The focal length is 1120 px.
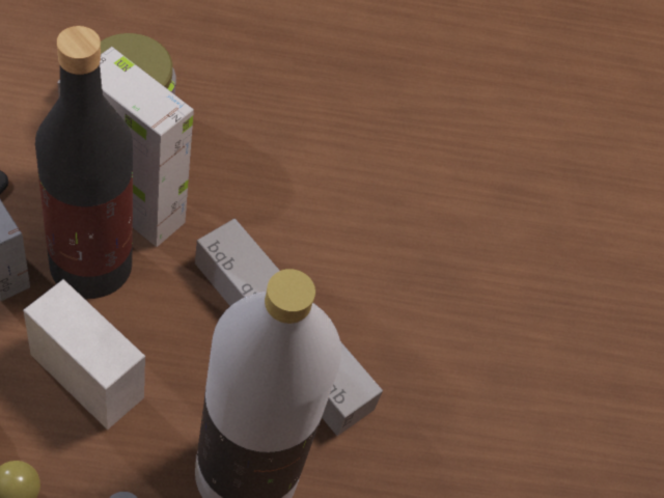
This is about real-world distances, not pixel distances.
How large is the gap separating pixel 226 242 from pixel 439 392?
0.24 metres

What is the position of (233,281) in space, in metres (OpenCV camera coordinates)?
(-0.088, 0.029, 0.998)

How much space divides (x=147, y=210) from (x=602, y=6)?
62.3 centimetres

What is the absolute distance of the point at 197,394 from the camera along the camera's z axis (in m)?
0.98

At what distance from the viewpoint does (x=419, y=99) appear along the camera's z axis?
1201mm

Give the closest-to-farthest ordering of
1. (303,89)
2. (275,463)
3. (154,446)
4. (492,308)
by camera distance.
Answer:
(275,463) → (154,446) → (492,308) → (303,89)

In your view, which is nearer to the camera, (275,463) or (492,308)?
(275,463)

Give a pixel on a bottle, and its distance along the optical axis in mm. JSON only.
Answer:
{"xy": [266, 390], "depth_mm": 726}

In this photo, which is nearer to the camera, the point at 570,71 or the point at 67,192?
the point at 67,192

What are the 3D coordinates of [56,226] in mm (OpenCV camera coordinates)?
(-229, -19, 925)

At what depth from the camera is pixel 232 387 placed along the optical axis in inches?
28.89

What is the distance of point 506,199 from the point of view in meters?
1.15

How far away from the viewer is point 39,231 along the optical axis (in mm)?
1043

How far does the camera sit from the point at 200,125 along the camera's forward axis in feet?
3.73

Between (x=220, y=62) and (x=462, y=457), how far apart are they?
48.8 centimetres

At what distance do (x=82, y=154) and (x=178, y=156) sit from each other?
0.13 meters

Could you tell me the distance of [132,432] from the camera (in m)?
0.95

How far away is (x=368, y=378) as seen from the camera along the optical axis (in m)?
0.97
